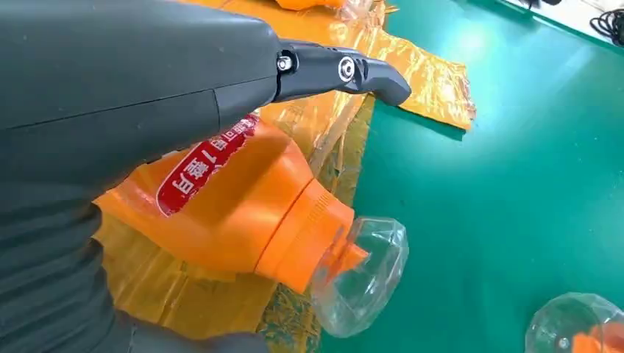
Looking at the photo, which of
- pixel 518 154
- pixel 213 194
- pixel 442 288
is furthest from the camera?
pixel 518 154

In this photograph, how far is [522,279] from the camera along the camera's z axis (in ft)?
0.626

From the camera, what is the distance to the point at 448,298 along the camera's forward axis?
173 mm

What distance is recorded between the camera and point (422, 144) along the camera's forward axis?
231mm

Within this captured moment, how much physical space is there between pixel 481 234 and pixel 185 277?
0.177 meters

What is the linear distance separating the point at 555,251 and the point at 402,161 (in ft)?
0.388

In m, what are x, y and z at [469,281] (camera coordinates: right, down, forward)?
(0.088, 0.060, 0.182)

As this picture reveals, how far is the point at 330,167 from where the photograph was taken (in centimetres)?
19.9

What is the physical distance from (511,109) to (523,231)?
4.99 inches

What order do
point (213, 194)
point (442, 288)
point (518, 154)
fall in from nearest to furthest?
point (213, 194) < point (442, 288) < point (518, 154)

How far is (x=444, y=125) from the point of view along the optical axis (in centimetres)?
24.8

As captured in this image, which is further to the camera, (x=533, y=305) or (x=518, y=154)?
(x=518, y=154)

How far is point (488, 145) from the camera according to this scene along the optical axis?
0.818 ft

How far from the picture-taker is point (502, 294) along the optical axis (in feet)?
0.598

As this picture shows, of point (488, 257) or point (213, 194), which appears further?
point (488, 257)

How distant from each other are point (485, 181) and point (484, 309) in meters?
0.093

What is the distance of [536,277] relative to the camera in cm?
19.4

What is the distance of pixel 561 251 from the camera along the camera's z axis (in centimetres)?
20.9

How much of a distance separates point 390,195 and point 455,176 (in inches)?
2.28

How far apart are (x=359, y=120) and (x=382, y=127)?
0.059 feet

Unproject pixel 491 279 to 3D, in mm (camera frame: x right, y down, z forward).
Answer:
(104, 60, 186)

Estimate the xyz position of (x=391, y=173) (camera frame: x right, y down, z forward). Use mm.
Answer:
(50, -3, 209)
